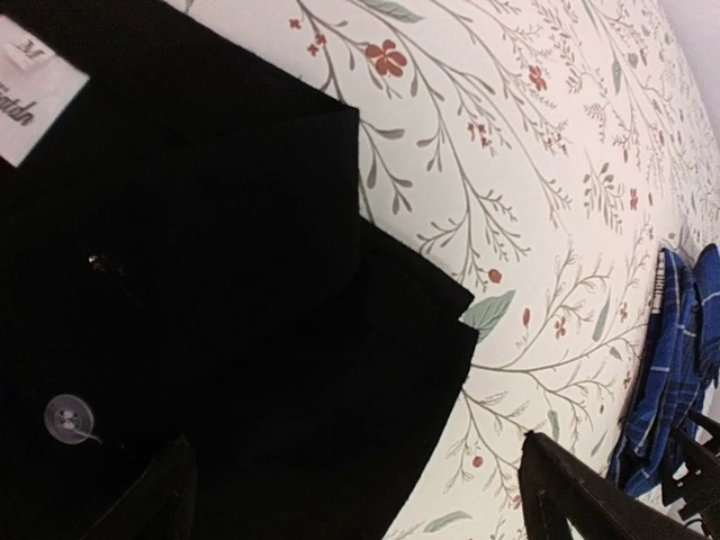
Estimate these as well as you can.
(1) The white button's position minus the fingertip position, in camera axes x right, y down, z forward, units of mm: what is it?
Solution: (-73, -14, -20)
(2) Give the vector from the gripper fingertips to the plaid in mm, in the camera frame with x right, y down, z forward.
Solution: (256, 21, 128)
